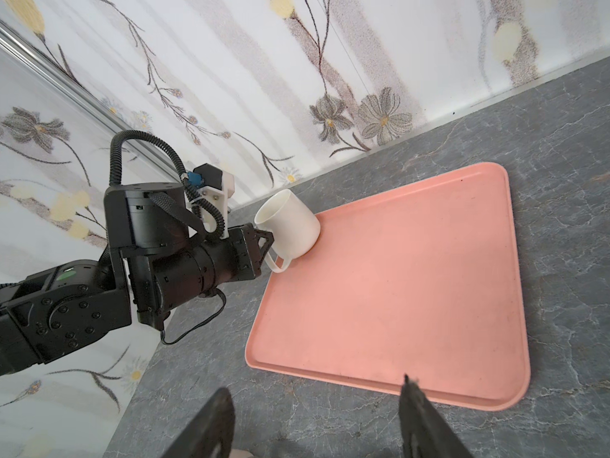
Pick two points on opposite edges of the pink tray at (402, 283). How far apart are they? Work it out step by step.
Actual size ≈ 27.5 cm
Edge pixels: (369, 196), (391, 394)
Size in pixels = sqrt((391 - 369)^2 + (394 - 196)^2) = 199 px
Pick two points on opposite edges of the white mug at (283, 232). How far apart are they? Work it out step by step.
Actual size ≈ 11.5 cm
Edge pixels: (261, 206), (303, 254)
Size in pixels = sqrt((303 - 261)^2 + (254 - 206)^2) = 64 px
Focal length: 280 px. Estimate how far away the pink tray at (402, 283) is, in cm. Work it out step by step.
Depth = focal length * actual size / size in pixels = 280 * 27.5 / 199 = 38.7 cm
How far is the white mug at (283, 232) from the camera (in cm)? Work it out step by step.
Depth = focal length * actual size / size in pixels = 280 * 11.5 / 64 = 50.3 cm
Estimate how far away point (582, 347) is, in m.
0.22
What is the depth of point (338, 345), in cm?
36.6
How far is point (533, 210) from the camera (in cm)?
30.2
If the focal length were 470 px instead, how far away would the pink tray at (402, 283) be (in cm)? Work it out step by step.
Depth = focal length * actual size / size in pixels = 470 * 27.5 / 199 = 64.9 cm
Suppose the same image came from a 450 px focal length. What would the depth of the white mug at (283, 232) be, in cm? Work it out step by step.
Depth = focal length * actual size / size in pixels = 450 * 11.5 / 64 = 80.9 cm
